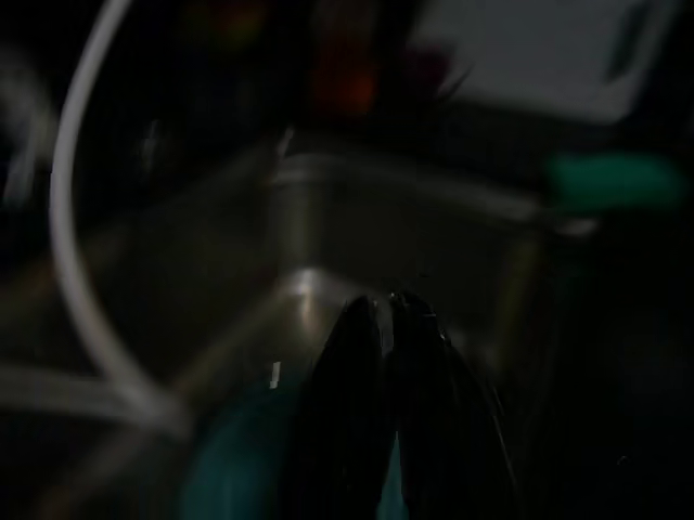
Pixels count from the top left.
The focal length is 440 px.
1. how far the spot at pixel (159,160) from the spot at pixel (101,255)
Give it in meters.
0.137
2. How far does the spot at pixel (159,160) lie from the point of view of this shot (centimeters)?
46.5
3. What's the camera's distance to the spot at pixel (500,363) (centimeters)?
51.0
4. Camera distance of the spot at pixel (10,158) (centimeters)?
38.3
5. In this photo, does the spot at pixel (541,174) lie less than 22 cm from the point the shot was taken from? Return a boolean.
False
